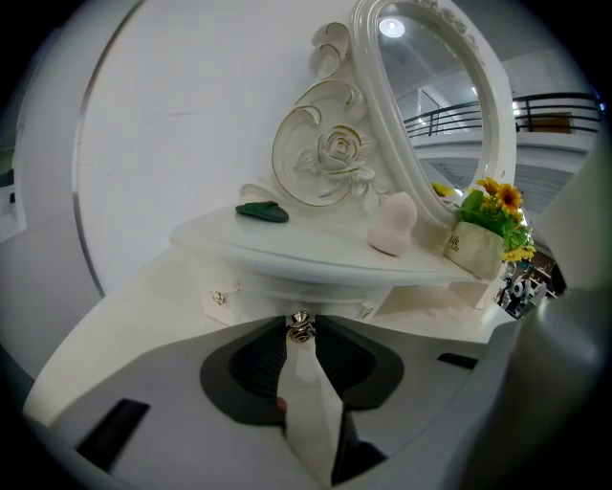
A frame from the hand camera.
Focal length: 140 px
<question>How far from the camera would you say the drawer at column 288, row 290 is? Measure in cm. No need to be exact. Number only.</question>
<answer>10</answer>
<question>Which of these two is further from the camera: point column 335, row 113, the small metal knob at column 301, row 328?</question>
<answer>point column 335, row 113</answer>
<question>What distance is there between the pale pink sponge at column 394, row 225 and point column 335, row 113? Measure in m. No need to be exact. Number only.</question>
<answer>0.17</answer>
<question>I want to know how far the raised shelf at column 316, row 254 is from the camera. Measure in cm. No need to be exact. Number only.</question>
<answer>9</answer>
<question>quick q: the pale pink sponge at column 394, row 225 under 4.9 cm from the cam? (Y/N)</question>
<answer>N.</answer>
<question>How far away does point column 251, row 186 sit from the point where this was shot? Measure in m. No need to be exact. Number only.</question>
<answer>0.17</answer>
